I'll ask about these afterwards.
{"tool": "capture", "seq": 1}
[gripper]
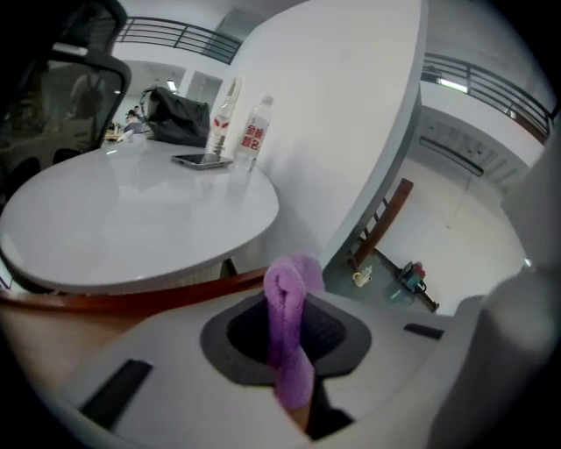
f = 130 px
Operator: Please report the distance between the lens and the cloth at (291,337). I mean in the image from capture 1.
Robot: 0.087 m.
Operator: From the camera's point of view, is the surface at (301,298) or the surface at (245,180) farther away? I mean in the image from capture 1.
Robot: The surface at (245,180).
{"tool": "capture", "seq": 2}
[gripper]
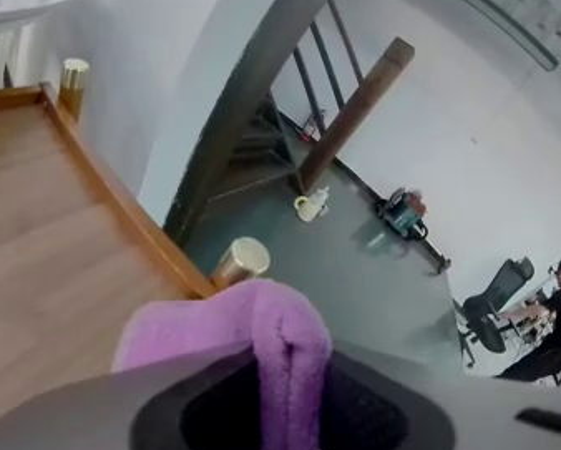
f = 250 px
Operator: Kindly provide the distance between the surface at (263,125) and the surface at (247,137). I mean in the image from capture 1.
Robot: 0.056 m.
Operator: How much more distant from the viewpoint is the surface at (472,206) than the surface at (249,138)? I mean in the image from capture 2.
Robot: 0.962 m.
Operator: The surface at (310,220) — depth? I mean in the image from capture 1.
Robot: 0.357 m.
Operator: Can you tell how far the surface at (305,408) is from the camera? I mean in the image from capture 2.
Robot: 0.091 m.
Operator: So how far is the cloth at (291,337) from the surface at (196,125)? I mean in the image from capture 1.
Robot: 0.779 m.
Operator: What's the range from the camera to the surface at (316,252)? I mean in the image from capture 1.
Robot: 0.341 m.
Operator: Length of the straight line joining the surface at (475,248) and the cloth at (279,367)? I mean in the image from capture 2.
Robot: 3.214 m.
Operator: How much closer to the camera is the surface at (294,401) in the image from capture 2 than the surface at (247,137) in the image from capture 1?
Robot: 0.218 m.
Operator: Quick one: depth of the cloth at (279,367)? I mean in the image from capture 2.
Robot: 0.091 m.
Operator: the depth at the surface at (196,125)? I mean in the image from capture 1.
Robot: 0.469 m.
